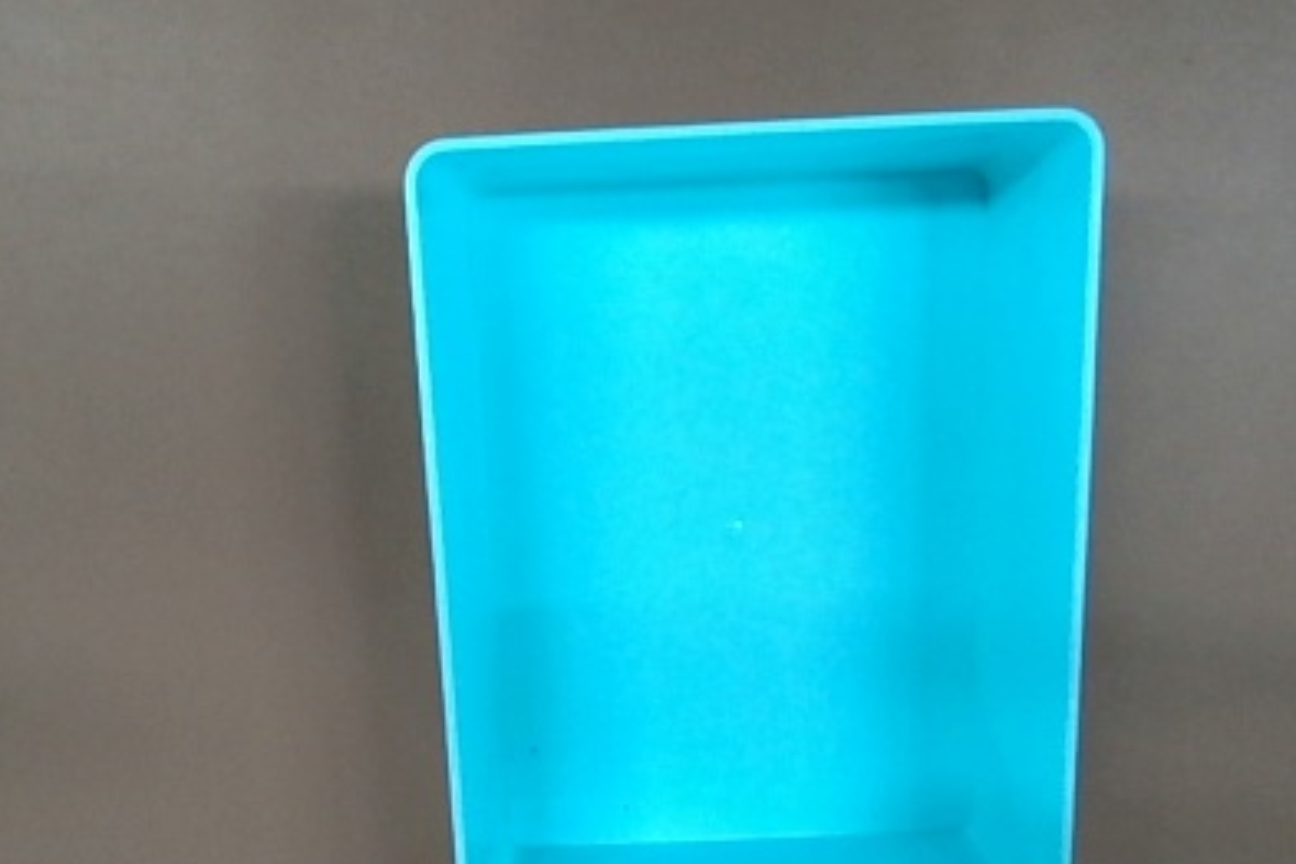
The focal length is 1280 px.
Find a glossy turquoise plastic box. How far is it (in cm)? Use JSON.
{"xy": [760, 377], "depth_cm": 55.5}
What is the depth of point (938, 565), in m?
0.573
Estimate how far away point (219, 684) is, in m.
0.594
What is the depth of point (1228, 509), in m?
0.568
